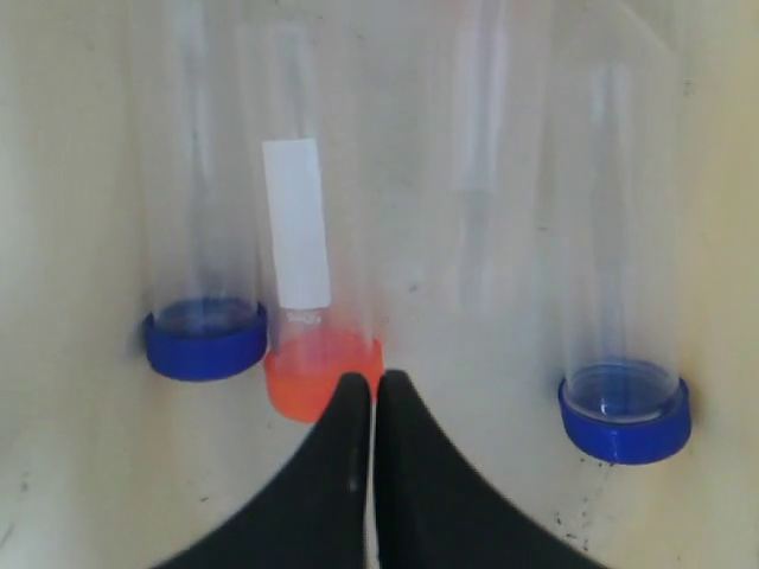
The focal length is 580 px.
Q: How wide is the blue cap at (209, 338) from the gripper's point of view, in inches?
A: about 1.3 in
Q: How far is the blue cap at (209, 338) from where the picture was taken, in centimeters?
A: about 16.2 cm
